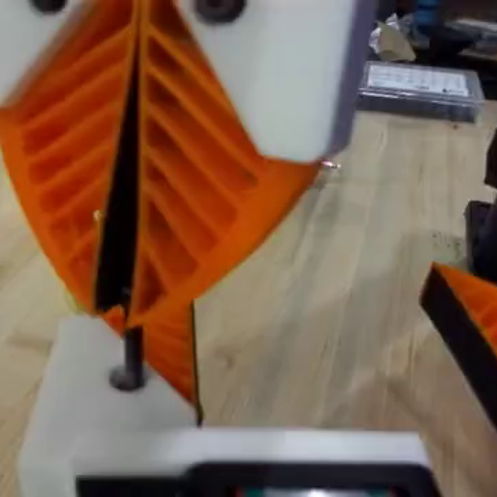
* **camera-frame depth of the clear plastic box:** 79.8 centimeters
